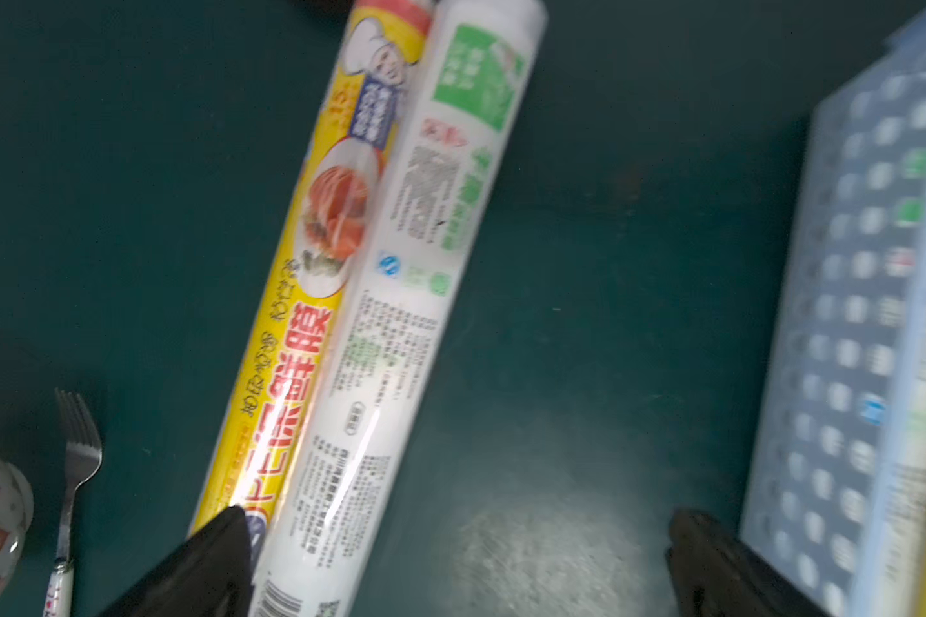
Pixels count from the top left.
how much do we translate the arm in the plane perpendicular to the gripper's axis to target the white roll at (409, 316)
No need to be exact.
23 mm to the left / 1 mm up
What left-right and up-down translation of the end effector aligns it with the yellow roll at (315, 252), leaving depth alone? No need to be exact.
65 mm to the left / 18 mm up
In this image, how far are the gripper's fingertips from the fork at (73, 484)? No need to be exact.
276 mm
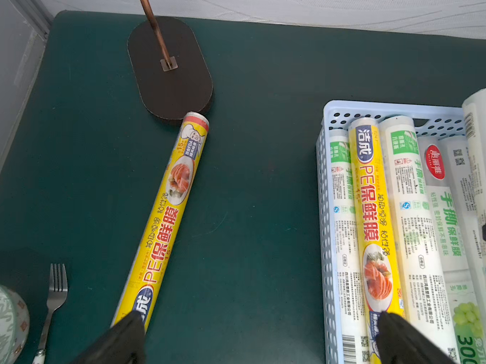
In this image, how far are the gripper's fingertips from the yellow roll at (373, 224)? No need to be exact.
228 mm
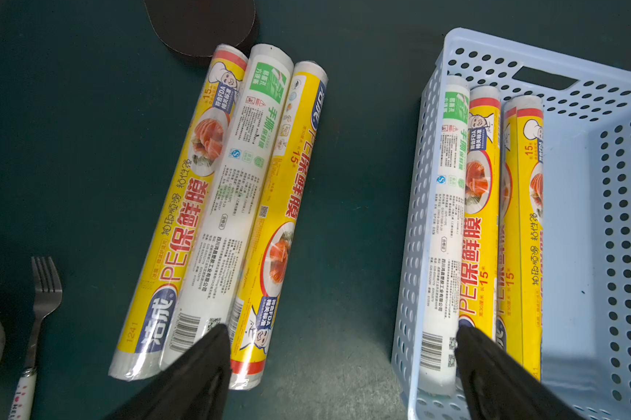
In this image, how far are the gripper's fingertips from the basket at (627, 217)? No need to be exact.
362 mm
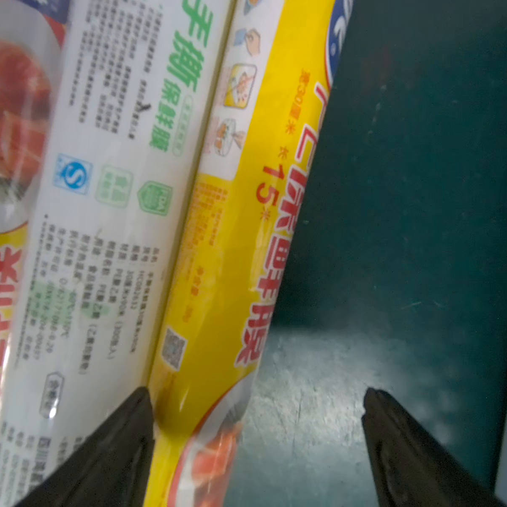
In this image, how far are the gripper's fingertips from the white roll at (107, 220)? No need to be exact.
74 mm
